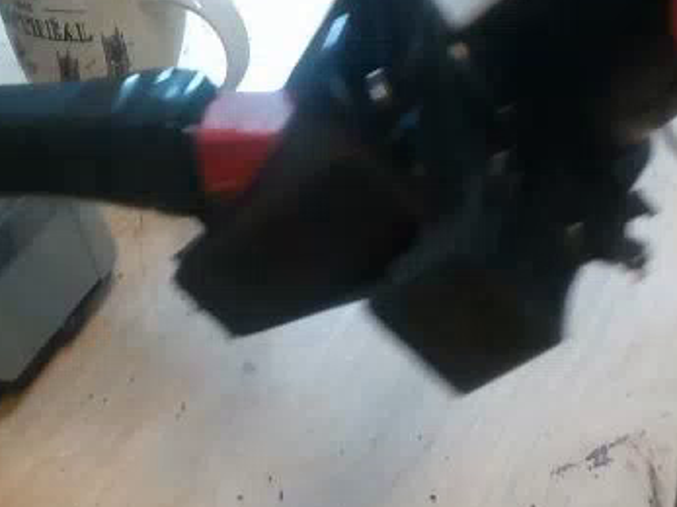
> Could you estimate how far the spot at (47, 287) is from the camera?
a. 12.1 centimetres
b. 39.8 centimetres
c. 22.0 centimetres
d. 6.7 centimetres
b. 39.8 centimetres
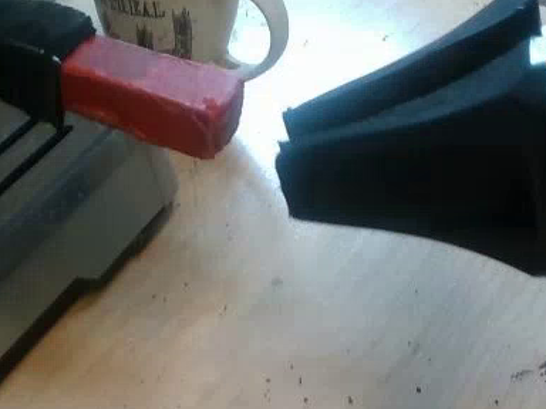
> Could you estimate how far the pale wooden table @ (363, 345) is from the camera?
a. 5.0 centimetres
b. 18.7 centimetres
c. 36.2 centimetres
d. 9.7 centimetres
c. 36.2 centimetres
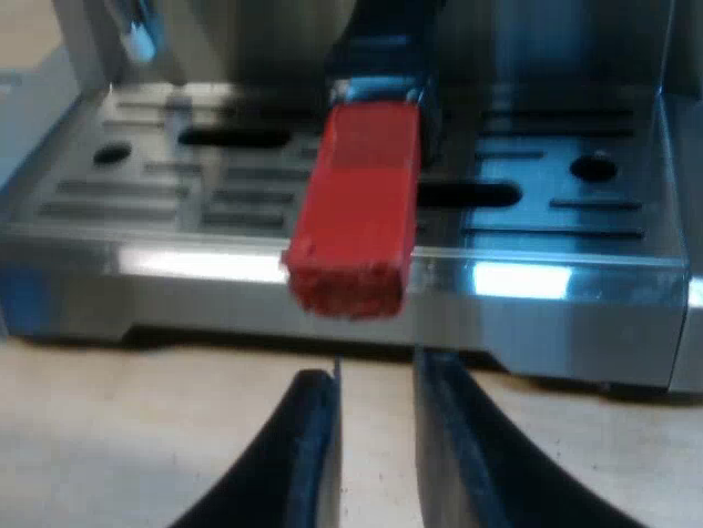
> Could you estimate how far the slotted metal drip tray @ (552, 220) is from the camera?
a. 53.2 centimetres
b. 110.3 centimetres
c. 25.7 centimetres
c. 25.7 centimetres
